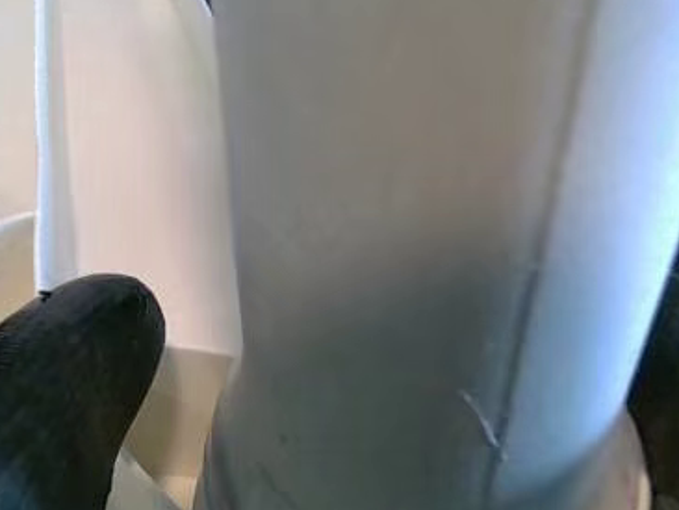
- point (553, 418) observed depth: 0.064 m
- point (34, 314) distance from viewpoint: 0.080 m
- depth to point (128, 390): 0.082 m
